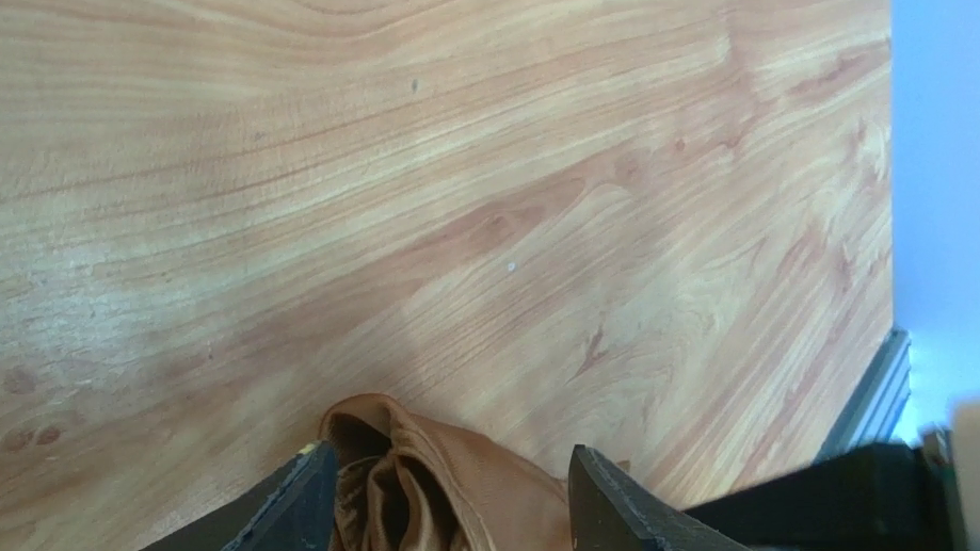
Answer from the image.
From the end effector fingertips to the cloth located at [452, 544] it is 0.036 metres.
